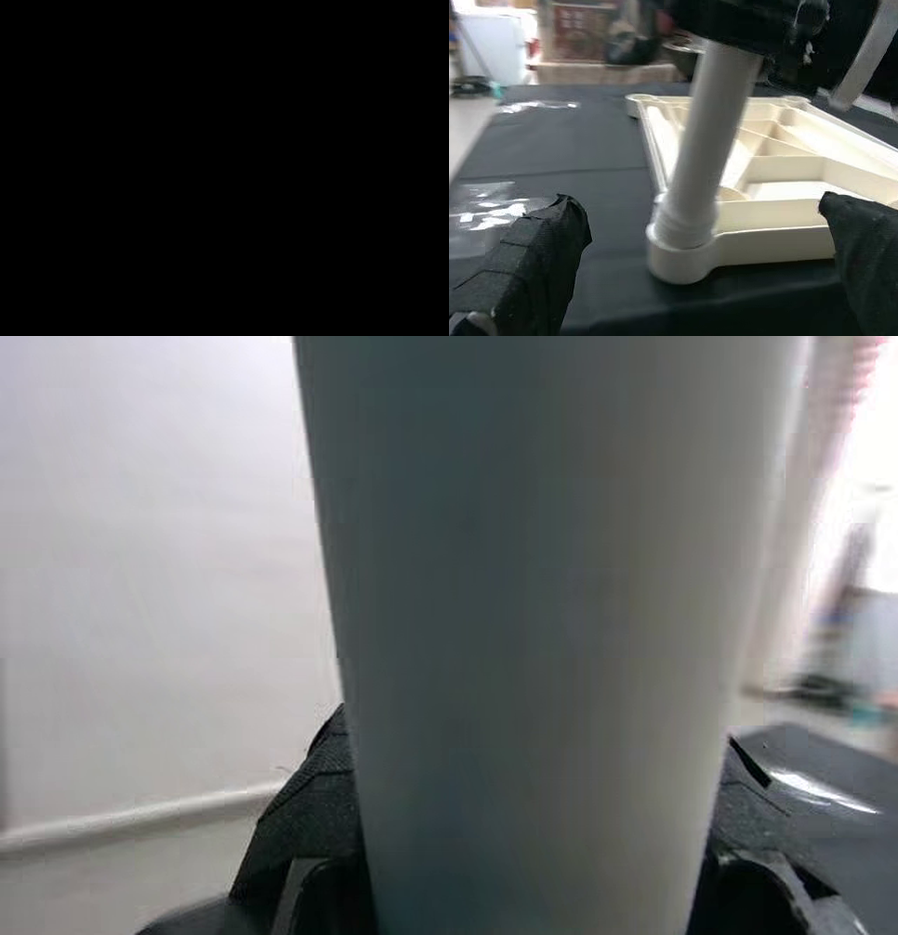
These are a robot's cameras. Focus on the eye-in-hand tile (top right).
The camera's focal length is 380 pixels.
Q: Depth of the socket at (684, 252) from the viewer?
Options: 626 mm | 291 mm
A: 291 mm
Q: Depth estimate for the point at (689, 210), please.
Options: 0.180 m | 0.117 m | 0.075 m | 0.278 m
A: 0.278 m
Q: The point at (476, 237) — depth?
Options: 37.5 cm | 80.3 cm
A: 37.5 cm
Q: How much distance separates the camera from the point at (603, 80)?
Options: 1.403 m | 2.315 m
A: 1.403 m
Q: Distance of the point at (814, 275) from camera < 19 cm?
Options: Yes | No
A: No
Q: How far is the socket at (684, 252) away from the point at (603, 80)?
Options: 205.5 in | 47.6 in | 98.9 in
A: 47.6 in
